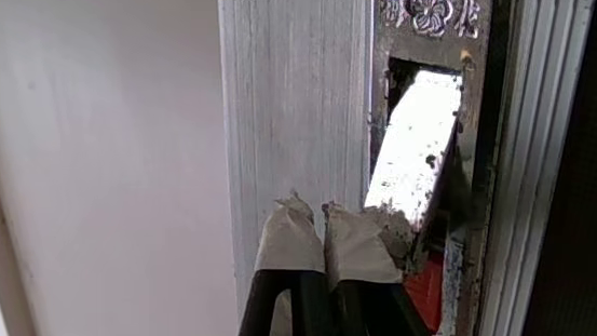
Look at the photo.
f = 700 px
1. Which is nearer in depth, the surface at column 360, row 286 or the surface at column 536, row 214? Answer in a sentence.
Between the surface at column 360, row 286 and the surface at column 536, row 214, the one that comes first in depth is the surface at column 360, row 286.
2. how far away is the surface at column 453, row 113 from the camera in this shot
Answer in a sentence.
The camera sees the surface at column 453, row 113 at a depth of 14.2 cm.
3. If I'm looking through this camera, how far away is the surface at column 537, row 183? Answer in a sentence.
Measured from the camera, the surface at column 537, row 183 is 14.7 cm away.
